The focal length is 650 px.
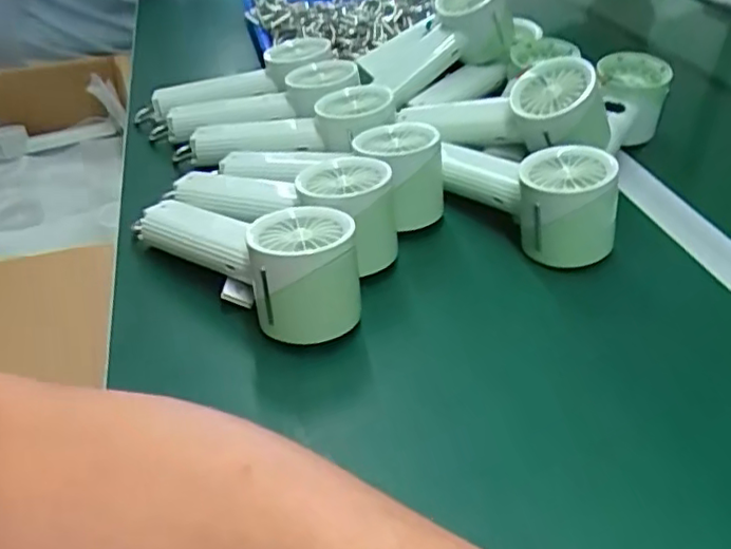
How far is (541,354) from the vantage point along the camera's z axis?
1.411 feet

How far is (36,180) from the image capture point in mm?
815

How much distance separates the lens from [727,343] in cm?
40.2

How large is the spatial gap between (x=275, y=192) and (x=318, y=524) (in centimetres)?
28.4

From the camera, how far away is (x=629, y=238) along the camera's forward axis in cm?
44.6

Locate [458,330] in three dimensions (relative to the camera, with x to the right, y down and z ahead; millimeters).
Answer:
(62, 37, 431)

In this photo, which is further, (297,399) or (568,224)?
(568,224)

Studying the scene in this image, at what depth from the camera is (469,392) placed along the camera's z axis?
0.408 metres

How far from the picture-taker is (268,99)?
570 millimetres

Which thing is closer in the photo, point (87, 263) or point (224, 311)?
point (224, 311)

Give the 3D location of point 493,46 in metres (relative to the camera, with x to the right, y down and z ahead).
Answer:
(0.122, -0.216, 0.616)

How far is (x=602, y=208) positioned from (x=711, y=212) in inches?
31.64

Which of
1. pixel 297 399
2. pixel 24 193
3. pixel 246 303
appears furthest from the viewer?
pixel 24 193

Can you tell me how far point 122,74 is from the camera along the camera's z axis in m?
0.746

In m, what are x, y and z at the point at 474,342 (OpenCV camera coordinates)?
(0.072, 0.045, 0.429)

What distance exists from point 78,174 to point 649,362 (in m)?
0.697

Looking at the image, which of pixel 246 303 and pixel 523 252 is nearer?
pixel 246 303

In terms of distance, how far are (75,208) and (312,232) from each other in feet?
1.635

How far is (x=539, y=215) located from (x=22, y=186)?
64.9 centimetres

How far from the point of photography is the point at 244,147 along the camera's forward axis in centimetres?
51.7

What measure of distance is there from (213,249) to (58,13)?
0.720 m

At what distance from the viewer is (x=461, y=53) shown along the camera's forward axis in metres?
0.620

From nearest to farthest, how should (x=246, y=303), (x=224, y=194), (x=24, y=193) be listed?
1. (x=246, y=303)
2. (x=224, y=194)
3. (x=24, y=193)
